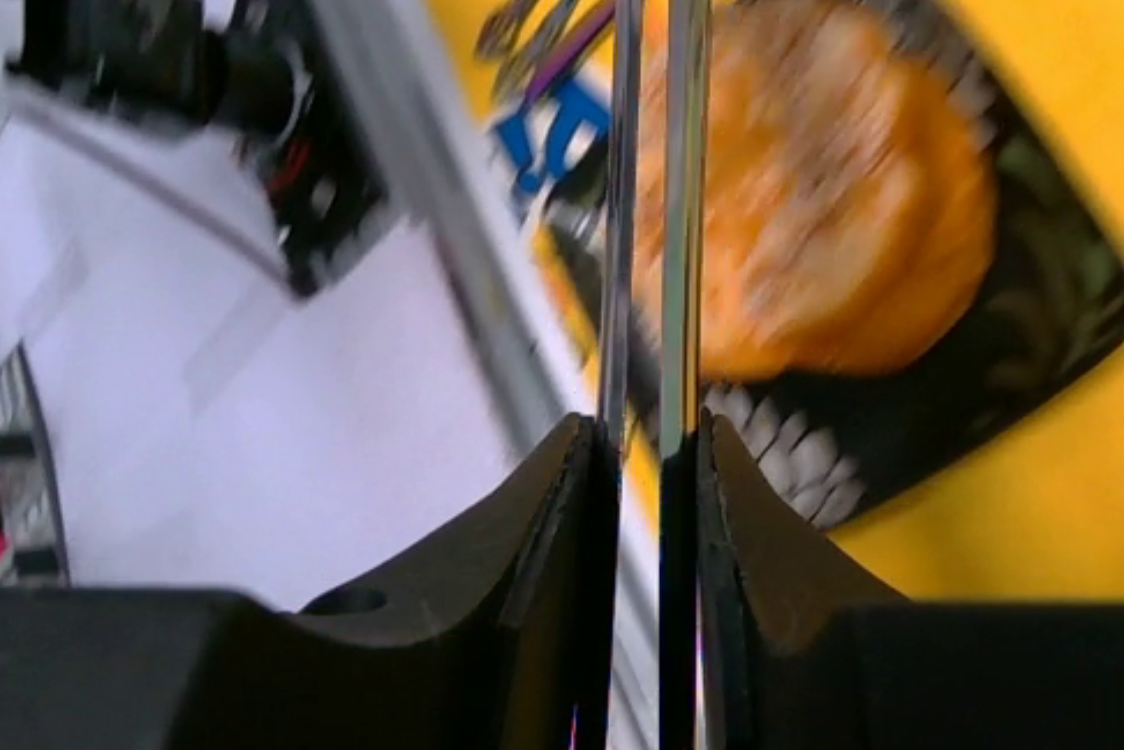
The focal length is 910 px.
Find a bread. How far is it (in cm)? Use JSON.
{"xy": [849, 209], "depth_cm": 25.4}
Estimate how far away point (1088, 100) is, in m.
0.30
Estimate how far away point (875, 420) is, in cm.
32.8
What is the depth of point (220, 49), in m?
0.50
